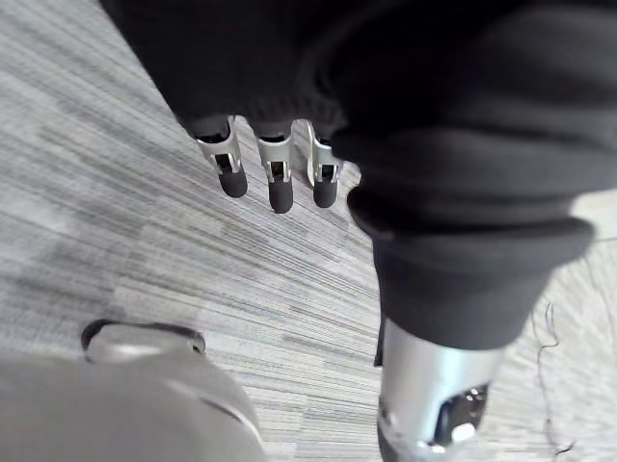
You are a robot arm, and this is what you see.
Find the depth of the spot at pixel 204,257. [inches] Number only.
23.0
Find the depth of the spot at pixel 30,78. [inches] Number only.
17.8
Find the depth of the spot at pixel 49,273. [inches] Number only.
17.9
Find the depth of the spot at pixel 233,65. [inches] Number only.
2.9
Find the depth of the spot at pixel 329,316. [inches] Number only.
29.9
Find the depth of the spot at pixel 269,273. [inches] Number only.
26.3
